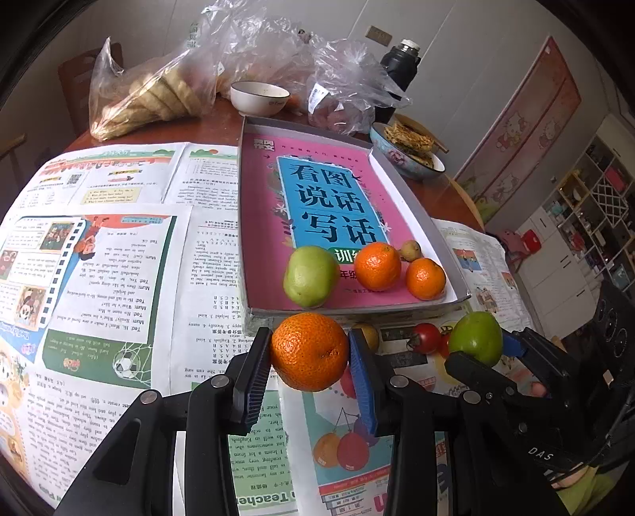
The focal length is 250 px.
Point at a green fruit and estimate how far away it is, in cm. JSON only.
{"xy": [312, 276], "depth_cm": 15.7}
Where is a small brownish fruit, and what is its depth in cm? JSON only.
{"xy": [410, 250], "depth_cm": 24.7}
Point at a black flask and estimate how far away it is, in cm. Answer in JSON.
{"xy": [399, 72], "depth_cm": 44.9}
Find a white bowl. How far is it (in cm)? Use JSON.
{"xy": [260, 97], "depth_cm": 32.9}
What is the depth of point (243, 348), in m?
0.160
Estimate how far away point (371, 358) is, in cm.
9.3
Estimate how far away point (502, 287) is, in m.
0.351
